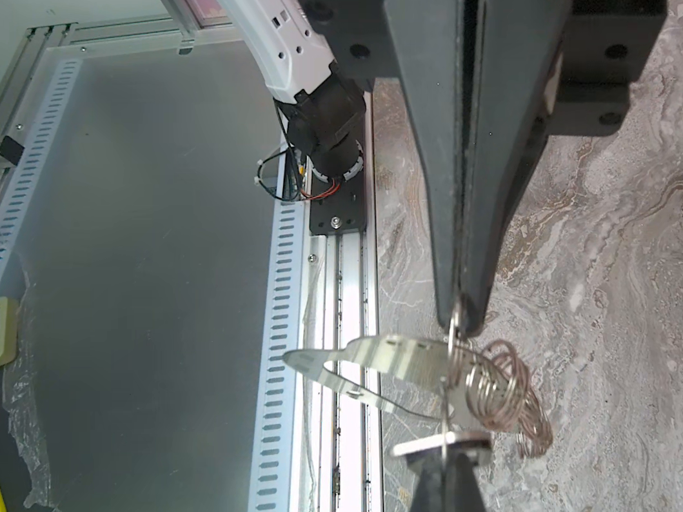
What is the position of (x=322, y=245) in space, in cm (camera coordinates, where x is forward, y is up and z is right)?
(55.8, 1.3, -1.7)

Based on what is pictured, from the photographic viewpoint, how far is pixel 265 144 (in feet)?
2.129

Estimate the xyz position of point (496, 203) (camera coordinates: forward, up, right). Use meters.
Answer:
(0.097, 0.012, 0.037)

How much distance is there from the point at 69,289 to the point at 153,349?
0.473 ft

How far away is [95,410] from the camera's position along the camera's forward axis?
1.796 ft

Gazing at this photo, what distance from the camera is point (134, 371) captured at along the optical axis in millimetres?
555

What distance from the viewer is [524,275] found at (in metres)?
0.474

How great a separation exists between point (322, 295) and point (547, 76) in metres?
0.451

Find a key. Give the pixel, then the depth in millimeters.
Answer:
(429, 445), 97 millimeters

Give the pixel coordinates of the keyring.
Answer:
[378,356]

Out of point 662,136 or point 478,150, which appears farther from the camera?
point 662,136

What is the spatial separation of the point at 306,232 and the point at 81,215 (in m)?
0.308

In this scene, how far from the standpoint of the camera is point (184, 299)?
57.7 cm

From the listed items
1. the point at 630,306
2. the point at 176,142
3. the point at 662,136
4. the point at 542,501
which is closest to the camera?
the point at 542,501

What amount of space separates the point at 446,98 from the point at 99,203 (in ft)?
2.176

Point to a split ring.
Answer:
[503,384]

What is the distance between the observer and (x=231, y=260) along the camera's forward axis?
58.4 centimetres

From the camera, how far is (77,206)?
67.9 cm

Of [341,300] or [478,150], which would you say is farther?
[341,300]

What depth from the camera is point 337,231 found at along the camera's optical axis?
55.4 cm
